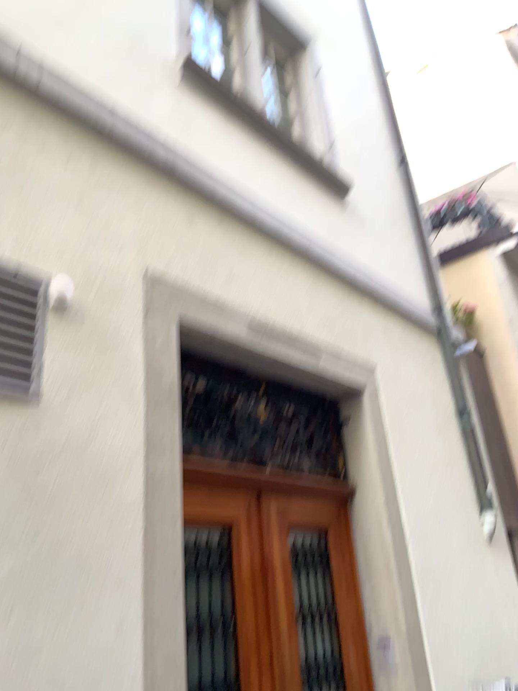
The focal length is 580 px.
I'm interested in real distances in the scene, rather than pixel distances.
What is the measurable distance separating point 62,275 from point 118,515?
947 millimetres

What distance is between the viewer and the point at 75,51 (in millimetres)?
2854

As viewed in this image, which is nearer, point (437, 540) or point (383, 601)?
point (383, 601)

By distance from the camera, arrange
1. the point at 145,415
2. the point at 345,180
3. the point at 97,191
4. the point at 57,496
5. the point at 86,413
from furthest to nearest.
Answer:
the point at 345,180
the point at 97,191
the point at 145,415
the point at 86,413
the point at 57,496

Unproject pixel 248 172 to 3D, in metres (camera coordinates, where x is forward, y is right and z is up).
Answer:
(3.67, -0.08, 1.09)

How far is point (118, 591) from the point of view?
200 centimetres

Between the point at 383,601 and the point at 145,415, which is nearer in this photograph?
the point at 145,415

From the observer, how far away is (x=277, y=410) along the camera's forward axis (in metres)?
3.45

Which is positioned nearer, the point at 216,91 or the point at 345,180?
the point at 216,91

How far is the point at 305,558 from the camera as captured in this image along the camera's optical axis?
3297 mm

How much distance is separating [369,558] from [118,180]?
2548 mm

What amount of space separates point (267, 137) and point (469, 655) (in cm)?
375

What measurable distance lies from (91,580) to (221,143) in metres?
2.60

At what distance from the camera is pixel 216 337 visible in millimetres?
2936

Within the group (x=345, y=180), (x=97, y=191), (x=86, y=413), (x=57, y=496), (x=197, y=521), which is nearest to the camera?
(x=57, y=496)

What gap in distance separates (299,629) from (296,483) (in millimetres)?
759

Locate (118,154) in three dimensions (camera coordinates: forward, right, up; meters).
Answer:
(2.78, -0.68, 0.91)

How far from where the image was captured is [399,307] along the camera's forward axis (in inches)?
187

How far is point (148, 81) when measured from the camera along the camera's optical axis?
321 cm

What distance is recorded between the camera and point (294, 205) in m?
3.98

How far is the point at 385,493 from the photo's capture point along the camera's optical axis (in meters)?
3.59

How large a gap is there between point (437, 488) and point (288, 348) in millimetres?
1719

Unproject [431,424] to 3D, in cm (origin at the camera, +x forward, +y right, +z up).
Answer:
(453, 135, -63)
